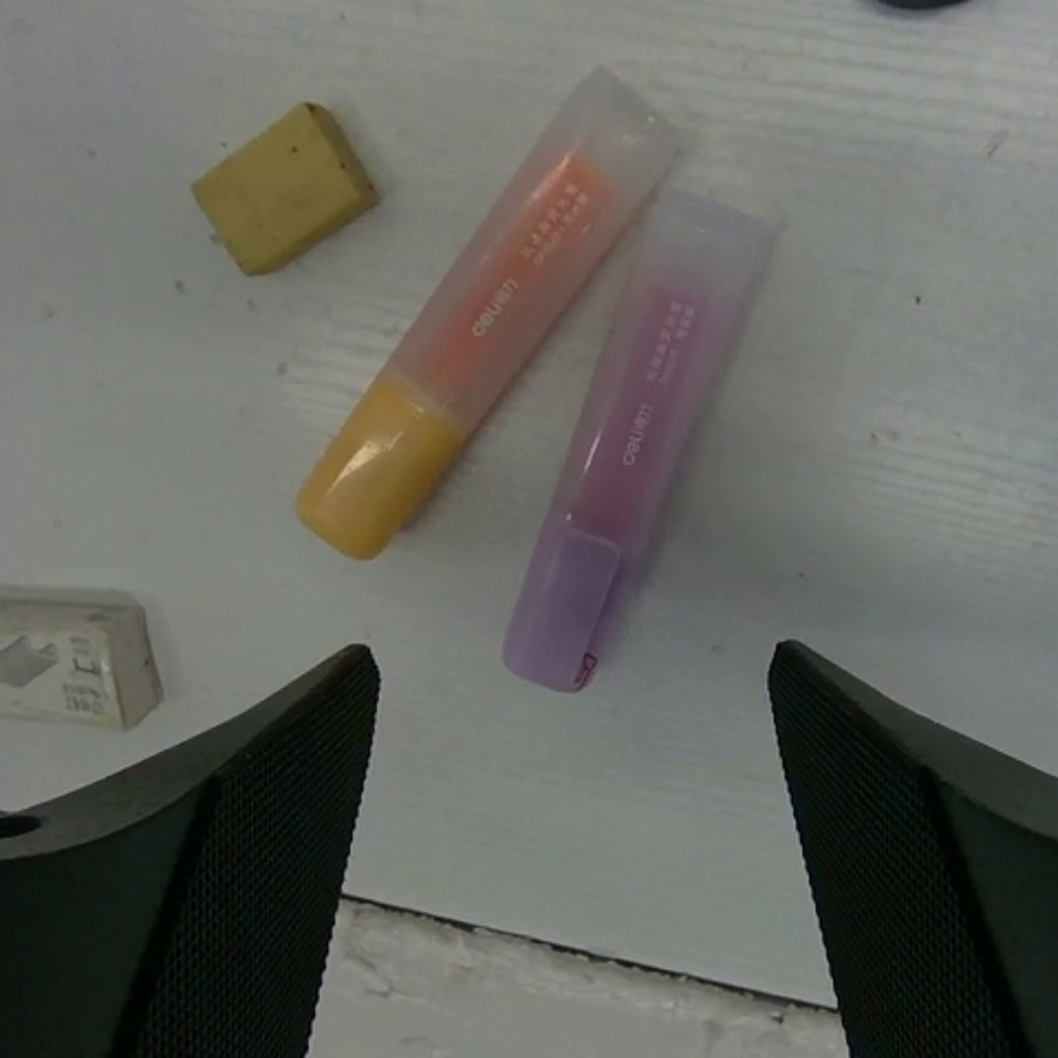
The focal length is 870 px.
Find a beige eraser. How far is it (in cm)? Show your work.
Location: (296, 181)
Opposite edges: (219, 233), (349, 146)
Size in pixels = sqrt((349 - 219)^2 + (233 - 146)^2) = 156 px
Physical size: about 3.3 cm
Depth = focal length * physical size / size in pixels = 870 * 3.3 / 156 = 18.4 cm
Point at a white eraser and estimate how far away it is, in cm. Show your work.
Location: (38, 660)
Opposite edges: (45, 718), (50, 601)
Size in pixels = sqrt((50 - 45)^2 + (718 - 601)^2) = 117 px
Physical size: about 3.2 cm
Depth = focal length * physical size / size in pixels = 870 * 3.2 / 117 = 23.8 cm
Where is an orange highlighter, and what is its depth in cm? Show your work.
Location: (605, 153)
Opposite edges: (327, 538), (644, 99)
Size in pixels = sqrt((644 - 327)^2 + (538 - 99)^2) = 541 px
Physical size: about 11.6 cm
Depth = focal length * physical size / size in pixels = 870 * 11.6 / 541 = 18.7 cm
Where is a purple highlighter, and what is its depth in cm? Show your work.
Location: (704, 252)
Opposite edges: (541, 684), (720, 206)
Size in pixels = sqrt((720 - 541)^2 + (684 - 206)^2) = 510 px
Physical size: about 11.4 cm
Depth = focal length * physical size / size in pixels = 870 * 11.4 / 510 = 19.4 cm
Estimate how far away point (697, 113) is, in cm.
17.3
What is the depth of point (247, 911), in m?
0.094
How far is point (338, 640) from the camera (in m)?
0.231
